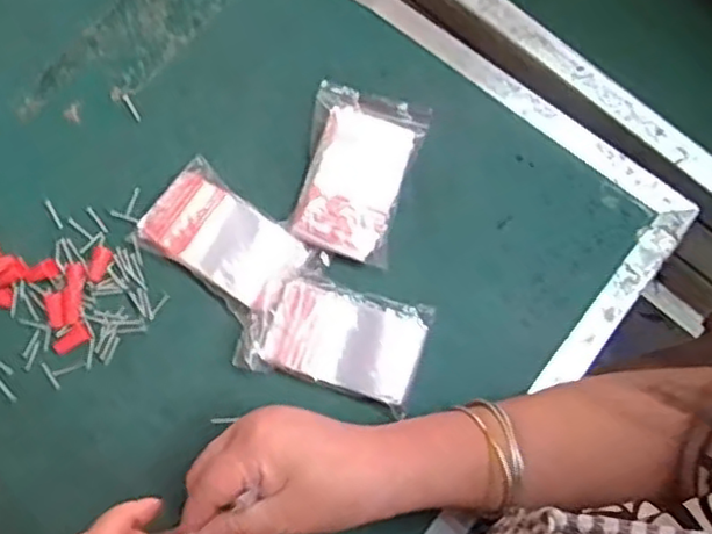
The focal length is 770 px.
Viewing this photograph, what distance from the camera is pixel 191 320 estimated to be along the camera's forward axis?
49.8 cm

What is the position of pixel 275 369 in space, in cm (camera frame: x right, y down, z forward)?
(-5.0, 6.4, 48.2)

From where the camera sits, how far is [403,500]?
1.345ft

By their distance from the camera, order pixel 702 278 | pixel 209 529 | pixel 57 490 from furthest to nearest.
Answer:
1. pixel 702 278
2. pixel 57 490
3. pixel 209 529

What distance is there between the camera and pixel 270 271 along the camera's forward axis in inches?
19.48

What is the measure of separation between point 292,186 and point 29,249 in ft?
0.59

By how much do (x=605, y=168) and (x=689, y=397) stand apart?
167 mm

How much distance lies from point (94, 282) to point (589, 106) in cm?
35.3

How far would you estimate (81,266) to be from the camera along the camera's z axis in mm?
495

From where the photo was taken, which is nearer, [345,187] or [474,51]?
[345,187]

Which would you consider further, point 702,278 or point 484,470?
point 702,278

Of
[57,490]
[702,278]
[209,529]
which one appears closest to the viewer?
[209,529]

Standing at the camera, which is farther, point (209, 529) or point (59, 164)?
point (59, 164)

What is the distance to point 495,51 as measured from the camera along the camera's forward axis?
1.835ft

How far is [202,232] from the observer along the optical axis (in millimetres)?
493

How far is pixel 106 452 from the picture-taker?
0.48 meters

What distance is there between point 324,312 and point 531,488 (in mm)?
158

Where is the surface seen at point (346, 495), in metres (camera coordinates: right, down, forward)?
(-0.005, 0.119, 0.403)

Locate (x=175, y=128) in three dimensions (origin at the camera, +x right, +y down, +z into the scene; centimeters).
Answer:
(-12.5, -9.6, 53.1)

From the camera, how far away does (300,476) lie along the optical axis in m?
0.40

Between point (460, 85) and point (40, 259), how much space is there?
0.31 meters

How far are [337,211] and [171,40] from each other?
7.18 inches

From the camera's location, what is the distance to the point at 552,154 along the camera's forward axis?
53.3 cm
